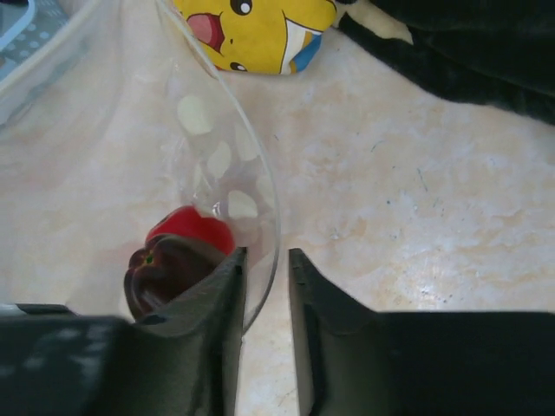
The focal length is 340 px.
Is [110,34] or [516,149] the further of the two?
[110,34]

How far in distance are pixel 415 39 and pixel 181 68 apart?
0.804 ft

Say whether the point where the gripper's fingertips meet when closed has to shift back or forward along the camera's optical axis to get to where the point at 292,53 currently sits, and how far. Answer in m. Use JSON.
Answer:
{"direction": "forward", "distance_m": 0.150}

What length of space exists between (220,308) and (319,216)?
267 mm

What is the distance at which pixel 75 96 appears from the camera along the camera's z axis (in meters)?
0.404

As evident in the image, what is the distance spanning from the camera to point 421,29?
0.308 m

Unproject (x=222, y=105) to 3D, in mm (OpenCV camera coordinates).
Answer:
(-59, -114, 366)

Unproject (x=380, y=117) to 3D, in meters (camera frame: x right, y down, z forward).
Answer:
(0.103, -0.094, 0.340)

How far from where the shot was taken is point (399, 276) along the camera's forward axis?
0.331m

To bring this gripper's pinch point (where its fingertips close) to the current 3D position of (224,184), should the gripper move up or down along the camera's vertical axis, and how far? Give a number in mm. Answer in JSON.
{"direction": "up", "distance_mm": 48}

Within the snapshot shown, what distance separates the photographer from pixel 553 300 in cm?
30.7

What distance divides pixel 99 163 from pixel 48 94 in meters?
0.113

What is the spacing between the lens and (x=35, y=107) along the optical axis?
413mm

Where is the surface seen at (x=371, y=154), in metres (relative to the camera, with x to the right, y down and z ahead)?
(0.094, -0.056, 0.340)

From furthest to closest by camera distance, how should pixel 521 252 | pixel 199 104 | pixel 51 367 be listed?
pixel 199 104, pixel 521 252, pixel 51 367

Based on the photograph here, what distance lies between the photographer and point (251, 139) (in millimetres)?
360

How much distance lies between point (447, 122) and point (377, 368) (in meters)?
0.340

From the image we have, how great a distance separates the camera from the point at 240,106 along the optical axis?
366 millimetres

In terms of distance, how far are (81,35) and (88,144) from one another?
127mm

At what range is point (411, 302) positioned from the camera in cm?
32.8

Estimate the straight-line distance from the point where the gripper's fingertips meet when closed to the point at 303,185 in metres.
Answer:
0.210

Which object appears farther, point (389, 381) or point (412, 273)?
point (412, 273)

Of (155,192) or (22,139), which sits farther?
(22,139)

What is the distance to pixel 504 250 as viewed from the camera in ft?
1.035

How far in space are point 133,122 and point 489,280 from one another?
1.335ft

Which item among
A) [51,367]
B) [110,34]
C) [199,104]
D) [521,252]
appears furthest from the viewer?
[110,34]

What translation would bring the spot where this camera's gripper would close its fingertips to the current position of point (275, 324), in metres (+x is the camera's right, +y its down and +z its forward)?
(0.002, 0.097, 0.202)
